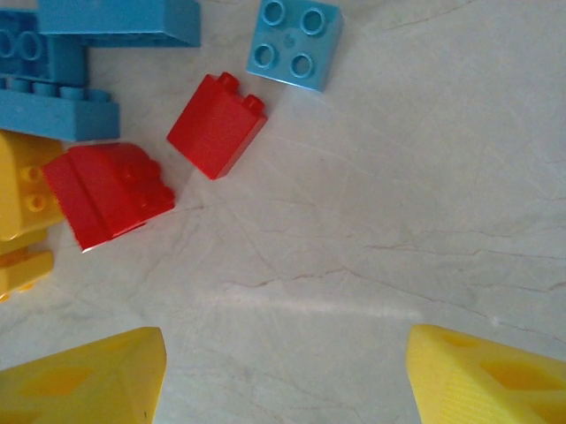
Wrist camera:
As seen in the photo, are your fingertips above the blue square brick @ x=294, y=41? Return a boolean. false
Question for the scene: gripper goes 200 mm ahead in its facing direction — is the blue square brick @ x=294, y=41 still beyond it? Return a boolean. false
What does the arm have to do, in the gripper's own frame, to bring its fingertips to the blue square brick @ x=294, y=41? right: 4 mm, up: 73 mm, forward: 85 mm
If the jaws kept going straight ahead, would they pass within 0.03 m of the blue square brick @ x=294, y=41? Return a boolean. false
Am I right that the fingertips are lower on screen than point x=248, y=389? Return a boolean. false
